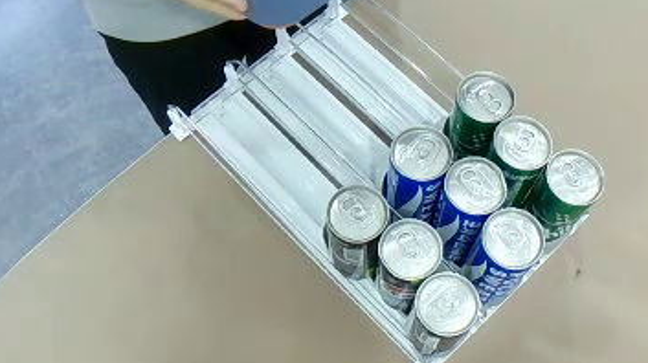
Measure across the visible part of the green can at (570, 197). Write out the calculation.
Actual size ≈ 4.8 cm
Edge pixels: (540, 180), (589, 208)
Apparent size = √((589 - 540)² + (208 - 180)²) = 56 px
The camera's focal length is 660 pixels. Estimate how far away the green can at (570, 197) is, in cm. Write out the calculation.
Depth = focal length × actual size / apparent size = 660 × 4.8 / 56 = 56.6 cm
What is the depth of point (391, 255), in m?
0.53
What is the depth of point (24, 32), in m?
1.77
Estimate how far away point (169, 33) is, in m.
0.73
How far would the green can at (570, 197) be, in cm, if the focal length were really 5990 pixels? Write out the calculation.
Depth = focal length × actual size / apparent size = 5990 × 4.8 / 56 = 513.4 cm
